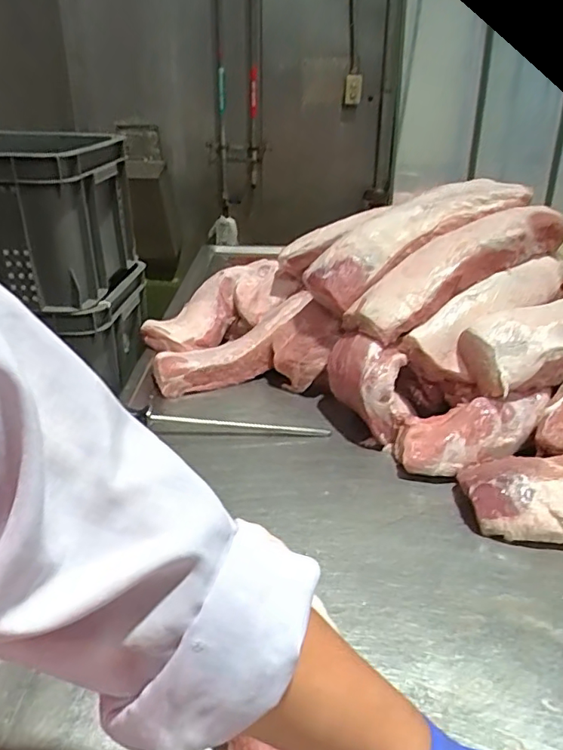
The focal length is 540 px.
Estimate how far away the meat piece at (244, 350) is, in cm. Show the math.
Endpoints: (152, 371), (312, 300)
Real size ~ 35.1 cm
Size in pixels = sqrt((312 - 152)**2 + (371 - 300)**2) = 175 px
Distance from the camera = focal length * real size / size in pixels = 540 * 35.1 / 175 = 108.3 cm
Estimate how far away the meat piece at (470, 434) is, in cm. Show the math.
Endpoints: (392, 451), (549, 400)
Real size ~ 25.3 cm
Size in pixels = sqrt((549 - 392)**2 + (451 - 400)**2) = 165 px
Distance from the camera = focal length * real size / size in pixels = 540 * 25.3 / 165 = 82.8 cm
